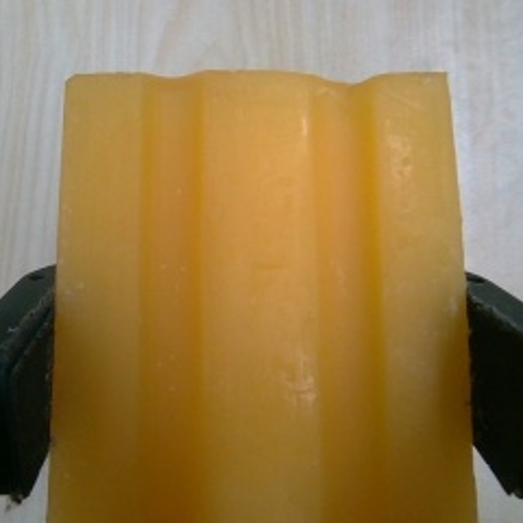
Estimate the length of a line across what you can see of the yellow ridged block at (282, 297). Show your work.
Physical span ≈ 6.6 cm
Opposite edges: (57, 297), (465, 297)
Apparent span = 465 − 57 = 408 px
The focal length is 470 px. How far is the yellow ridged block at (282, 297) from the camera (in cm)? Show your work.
Depth = focal length × physical span / apparent span = 470 × 6.6 / 408 = 7.6 cm
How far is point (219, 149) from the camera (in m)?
0.077
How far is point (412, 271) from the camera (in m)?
0.076
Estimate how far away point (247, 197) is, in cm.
7.6
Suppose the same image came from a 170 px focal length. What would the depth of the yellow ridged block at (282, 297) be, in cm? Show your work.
Depth = focal length × physical span / apparent span = 170 × 6.6 / 408 = 2.8 cm
